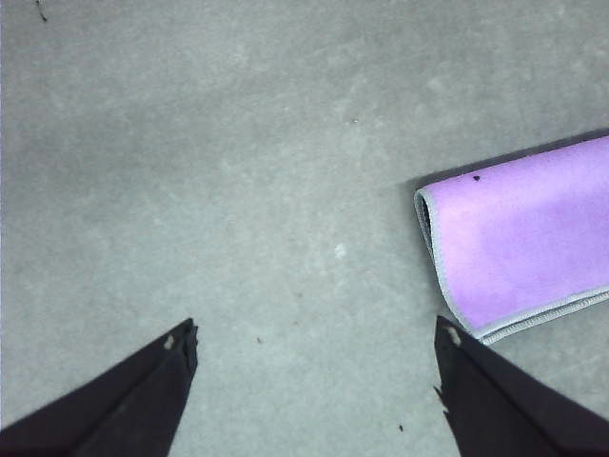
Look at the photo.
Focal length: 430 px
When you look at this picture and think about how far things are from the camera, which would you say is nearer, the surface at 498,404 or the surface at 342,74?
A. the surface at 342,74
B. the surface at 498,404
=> B
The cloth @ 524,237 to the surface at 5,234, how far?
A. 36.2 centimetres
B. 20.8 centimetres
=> A
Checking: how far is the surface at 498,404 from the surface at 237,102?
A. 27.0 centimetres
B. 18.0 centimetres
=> A
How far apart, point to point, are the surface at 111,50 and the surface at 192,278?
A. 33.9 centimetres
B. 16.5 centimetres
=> B
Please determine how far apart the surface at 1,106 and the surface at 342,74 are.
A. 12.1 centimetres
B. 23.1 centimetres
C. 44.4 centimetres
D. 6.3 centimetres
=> B
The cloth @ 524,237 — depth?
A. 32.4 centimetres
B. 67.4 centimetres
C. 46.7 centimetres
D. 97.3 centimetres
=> A
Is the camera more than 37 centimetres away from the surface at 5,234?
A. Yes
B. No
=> B
